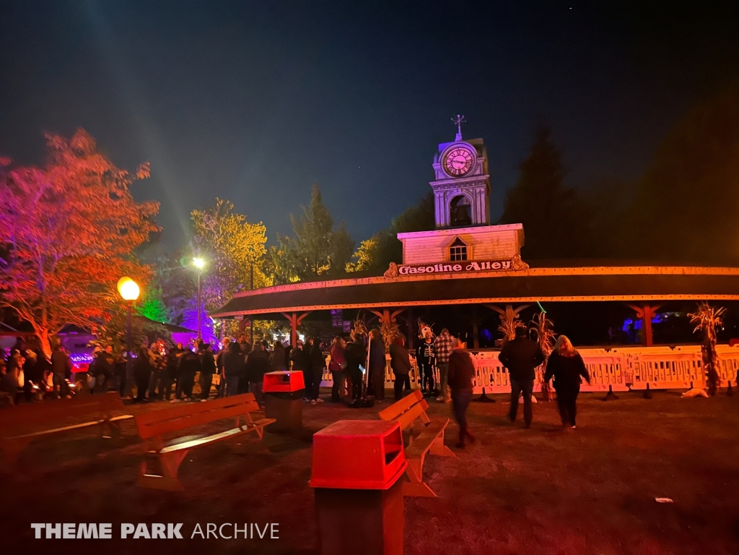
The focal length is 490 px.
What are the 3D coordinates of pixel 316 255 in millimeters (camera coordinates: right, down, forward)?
(-5562, -2308, 51438)

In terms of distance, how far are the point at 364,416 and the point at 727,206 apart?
141 feet

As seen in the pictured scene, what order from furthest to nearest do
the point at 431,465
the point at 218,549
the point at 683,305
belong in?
the point at 683,305
the point at 431,465
the point at 218,549

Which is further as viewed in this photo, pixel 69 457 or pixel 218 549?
pixel 69 457

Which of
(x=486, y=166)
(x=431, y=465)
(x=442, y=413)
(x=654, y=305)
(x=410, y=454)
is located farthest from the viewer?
(x=486, y=166)

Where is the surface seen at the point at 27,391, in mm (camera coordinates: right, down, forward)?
(-8677, 2880, 12430)

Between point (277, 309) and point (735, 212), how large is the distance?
124 feet

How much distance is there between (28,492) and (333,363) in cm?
719

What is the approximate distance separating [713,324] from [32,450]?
591 inches

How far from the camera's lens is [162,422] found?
584 cm

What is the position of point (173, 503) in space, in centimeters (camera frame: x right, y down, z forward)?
(-203, 234, 508)

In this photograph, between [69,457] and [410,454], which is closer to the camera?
[410,454]

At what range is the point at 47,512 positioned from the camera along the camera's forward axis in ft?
15.9

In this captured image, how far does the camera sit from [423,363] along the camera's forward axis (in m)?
13.0

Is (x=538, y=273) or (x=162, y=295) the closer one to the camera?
(x=538, y=273)

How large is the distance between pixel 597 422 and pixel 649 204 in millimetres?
44270

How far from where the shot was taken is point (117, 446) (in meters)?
7.88

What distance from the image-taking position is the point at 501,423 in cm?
912

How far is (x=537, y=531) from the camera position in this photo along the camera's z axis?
4.24 metres

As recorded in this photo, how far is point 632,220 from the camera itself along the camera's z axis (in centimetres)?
4731

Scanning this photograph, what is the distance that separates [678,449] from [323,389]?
11064 millimetres

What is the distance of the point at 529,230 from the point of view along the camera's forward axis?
48688 mm

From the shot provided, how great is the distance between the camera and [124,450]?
7621 mm
